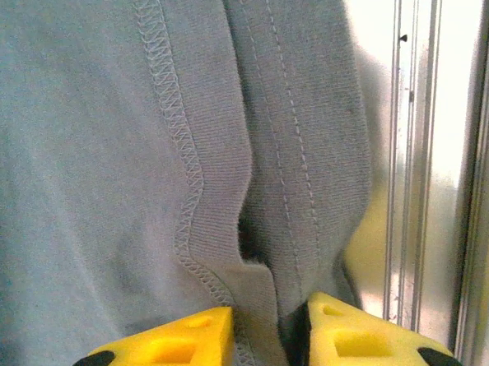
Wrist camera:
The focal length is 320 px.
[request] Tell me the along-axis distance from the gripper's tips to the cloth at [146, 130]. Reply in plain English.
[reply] That'd be 2.1 cm.
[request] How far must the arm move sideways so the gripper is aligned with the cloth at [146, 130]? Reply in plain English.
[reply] Roughly 3.4 cm to the left.
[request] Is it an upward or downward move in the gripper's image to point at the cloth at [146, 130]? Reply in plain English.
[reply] Camera frame says up.
